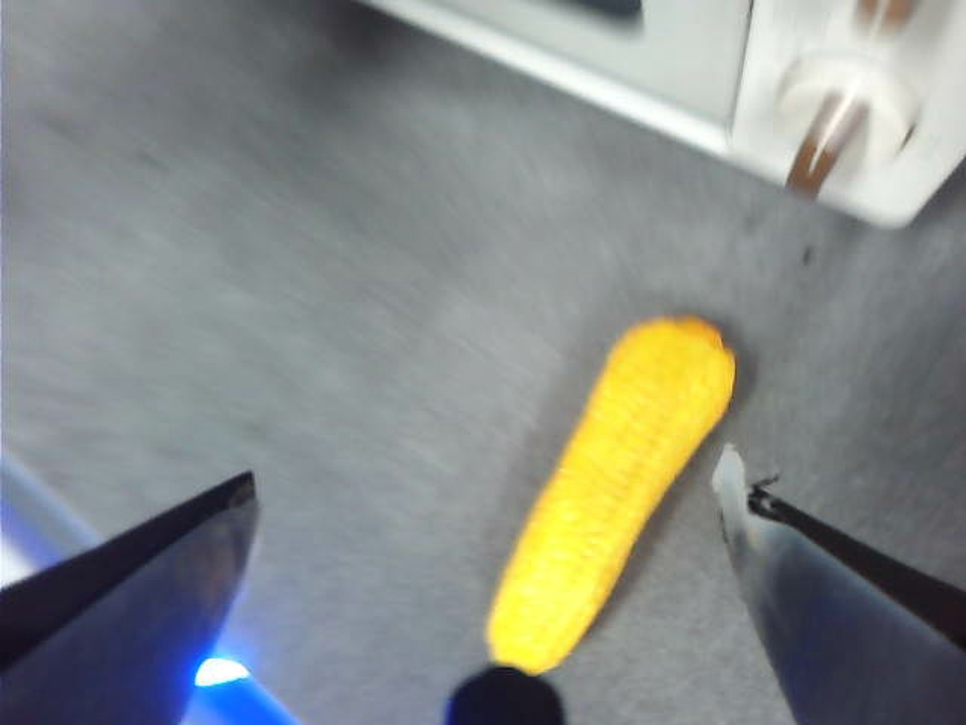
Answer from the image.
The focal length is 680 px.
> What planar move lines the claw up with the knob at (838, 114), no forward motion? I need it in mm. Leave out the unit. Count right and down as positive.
88, -68
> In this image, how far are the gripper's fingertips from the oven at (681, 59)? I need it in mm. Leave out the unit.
153
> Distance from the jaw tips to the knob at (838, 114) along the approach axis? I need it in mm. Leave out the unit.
70
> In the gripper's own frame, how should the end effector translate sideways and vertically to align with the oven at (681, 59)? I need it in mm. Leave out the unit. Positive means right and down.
58, -83
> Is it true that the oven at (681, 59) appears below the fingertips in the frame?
no
